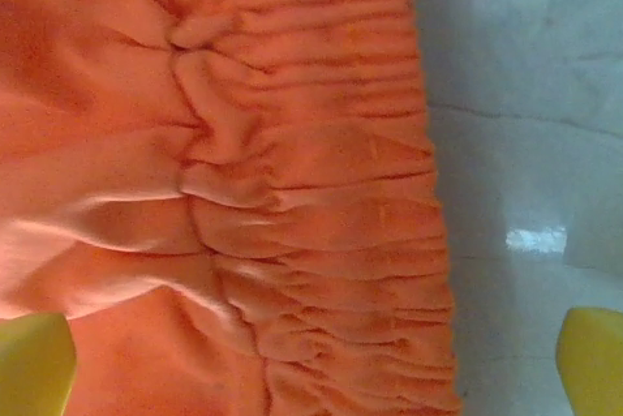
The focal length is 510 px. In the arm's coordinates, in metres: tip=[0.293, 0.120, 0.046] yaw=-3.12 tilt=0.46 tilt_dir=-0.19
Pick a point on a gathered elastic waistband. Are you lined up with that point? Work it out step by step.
Gathered elastic waistband: pixel (325, 222)
Spot straight below the gripper: (325, 320)
Offset right in the picture ≈ -0.002 m
Offset up in the picture ≈ 0.020 m
Picture right, in the arm's axes = (cos(yaw), sin(yaw)) = (cos(-3.12), sin(-3.12)) = (-1.000, -0.022)
Picture up, in the arm's axes = (-sin(yaw), cos(yaw)) = (0.022, -1.000)
Move = offset right × picture right + offset up × picture up = -0.002 × (-1.000, -0.022) + 0.020 × (0.022, -1.000) = (0.002, -0.020) m
New position = tip + move = (0.293, 0.120) + (0.002, -0.020) = (0.295, 0.100) m
Length of the move = √(0.002² + (-0.020)²) = 0.02010 m
Lined up (within 0.02 m)? 0.02010 ≥ 0.02, so no
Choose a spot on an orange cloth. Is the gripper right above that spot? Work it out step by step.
Orange cloth: pixel (90, 91)
Spot straight below the gripper: (325, 320)
Offset right in the picture ≈ -0.046 m
Offset up in the picture ≈ 0.041 m
Picture right, in the arm's axes = (cos(yaw), sin(yaw)) = (cos(-3.12), sin(-3.12)) = (-1.000, -0.022)
Picture up, in the arm's axes = (-sin(yaw), cos(yaw)) = (0.022, -1.000)
Move = offset right × picture right + offset up × picture up = -0.046 × (-1.000, -0.022) + 0.041 × (0.022, -1.000) = (0.047, -0.040) m
New position = tip + move = (0.293, 0.120) + (0.047, -0.040) = (0.340, 0.080) m
Length of the move = √(0.047² + (-0.040)²) = 0.062 m
Lined up (within 0.02 m)? 0.062 ≥ 0.02, so no
